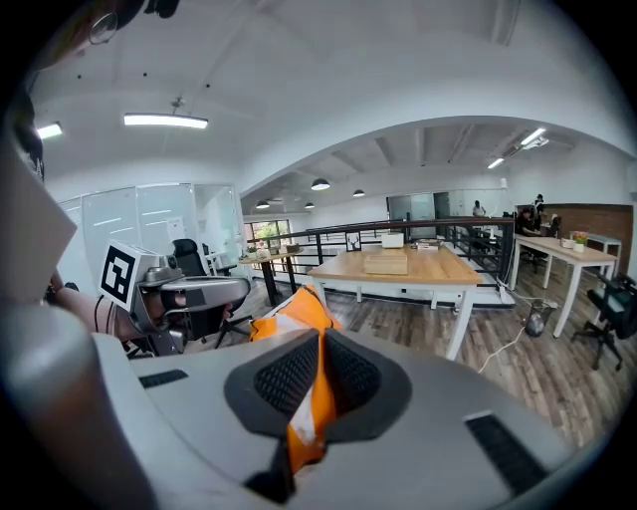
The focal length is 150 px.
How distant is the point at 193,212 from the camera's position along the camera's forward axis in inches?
96.85

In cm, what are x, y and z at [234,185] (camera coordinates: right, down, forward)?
(-208.1, -168.9, 314.7)

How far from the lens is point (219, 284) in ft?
0.53

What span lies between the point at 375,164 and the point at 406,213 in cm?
264.5

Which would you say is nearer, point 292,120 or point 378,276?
point 378,276

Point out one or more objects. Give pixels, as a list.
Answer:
- orange pack (298,313)

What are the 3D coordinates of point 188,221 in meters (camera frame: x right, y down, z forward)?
(-2.628, -0.680, 2.389)

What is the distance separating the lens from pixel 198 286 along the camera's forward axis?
145 millimetres

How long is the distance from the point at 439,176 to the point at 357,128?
231.66 inches

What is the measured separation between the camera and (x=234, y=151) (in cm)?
300.1

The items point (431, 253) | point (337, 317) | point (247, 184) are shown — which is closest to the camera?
point (431, 253)

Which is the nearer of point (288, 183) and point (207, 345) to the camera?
point (207, 345)

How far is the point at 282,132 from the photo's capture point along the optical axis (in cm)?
226.1

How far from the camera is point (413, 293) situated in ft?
5.64

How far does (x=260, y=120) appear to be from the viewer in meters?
2.39

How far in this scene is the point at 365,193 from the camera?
22.096ft

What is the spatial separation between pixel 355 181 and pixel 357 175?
0.982ft

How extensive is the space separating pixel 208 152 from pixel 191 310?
409.7cm
